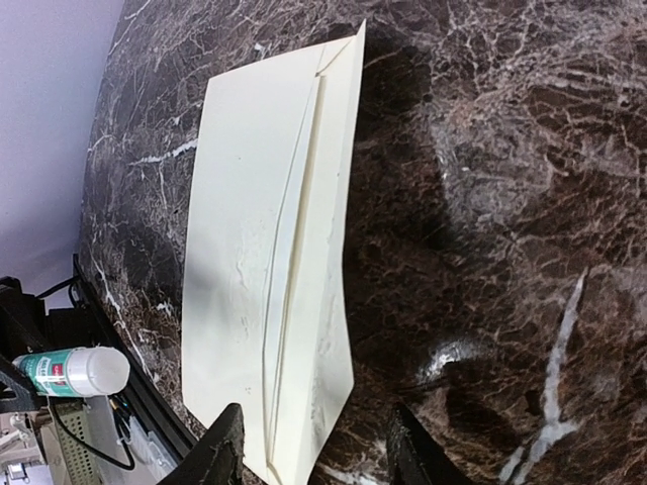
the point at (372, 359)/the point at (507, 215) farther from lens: point at (372, 359)
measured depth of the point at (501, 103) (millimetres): 88
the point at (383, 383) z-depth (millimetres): 116
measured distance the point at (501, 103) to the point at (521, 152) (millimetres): 16
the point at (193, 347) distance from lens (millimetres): 198
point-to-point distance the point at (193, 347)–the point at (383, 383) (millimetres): 129
